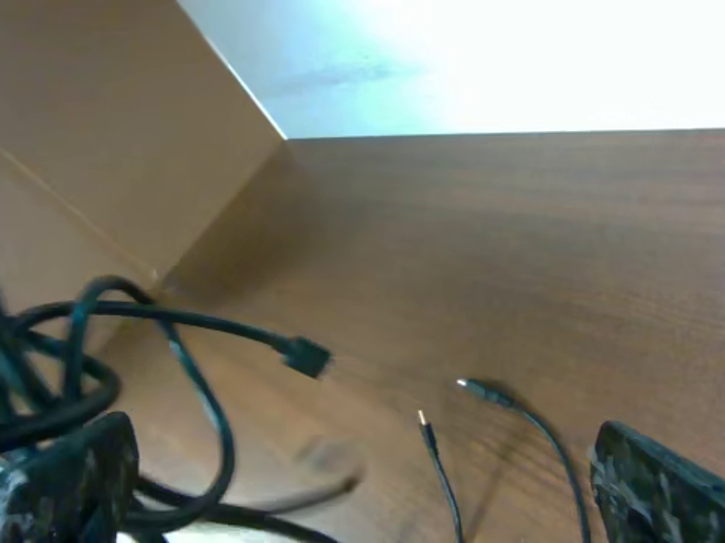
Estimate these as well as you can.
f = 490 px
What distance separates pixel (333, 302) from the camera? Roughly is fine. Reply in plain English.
About 66 cm from the camera.
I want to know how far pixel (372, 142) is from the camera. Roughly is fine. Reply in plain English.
Depth: 89 cm.
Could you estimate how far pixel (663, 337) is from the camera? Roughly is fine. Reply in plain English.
Approximately 41 cm.
